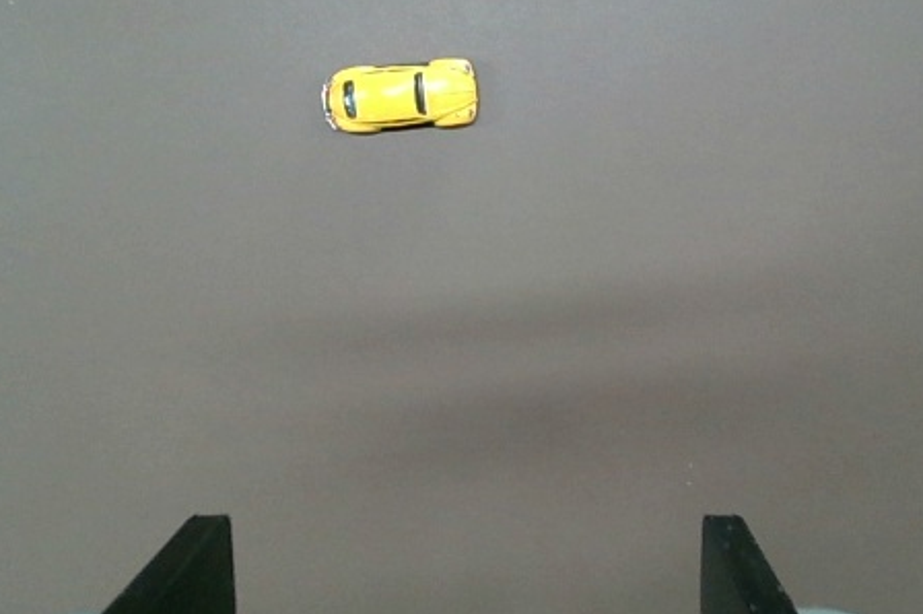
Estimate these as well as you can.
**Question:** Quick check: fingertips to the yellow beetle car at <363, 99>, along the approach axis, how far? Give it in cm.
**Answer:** I'd say 40.0 centimetres.

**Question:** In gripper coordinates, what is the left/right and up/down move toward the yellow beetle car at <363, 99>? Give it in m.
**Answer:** Shift 0.098 metres to the left and 0.119 metres up.

